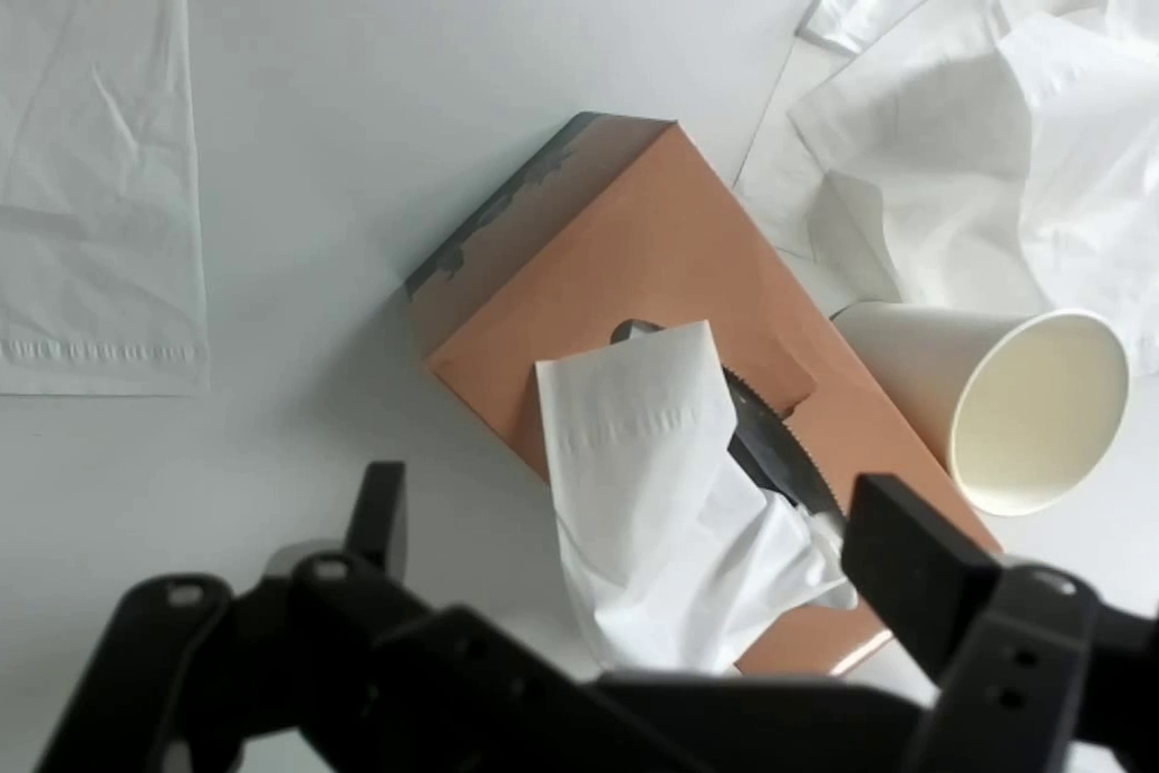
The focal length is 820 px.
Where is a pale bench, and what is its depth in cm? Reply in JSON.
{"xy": [293, 157], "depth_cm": 36.4}
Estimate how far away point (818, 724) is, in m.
0.090
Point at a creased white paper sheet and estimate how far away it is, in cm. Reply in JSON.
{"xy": [69, 244], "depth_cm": 36.5}
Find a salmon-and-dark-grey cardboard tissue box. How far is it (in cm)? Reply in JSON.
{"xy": [629, 244], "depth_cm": 27.1}
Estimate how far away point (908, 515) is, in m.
0.137
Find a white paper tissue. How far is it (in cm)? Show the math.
Position in the image: (650, 491)
Endpoints: (623, 340), (738, 660)
Apparent size = sqrt((738 - 623)^2 + (660 - 340)^2) = 340 px
True size ≈ 11.7 cm
Distance from the camera = focal length * true size / apparent size = 820 * 11.7 / 340 = 28.2 cm
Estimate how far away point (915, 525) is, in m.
0.135
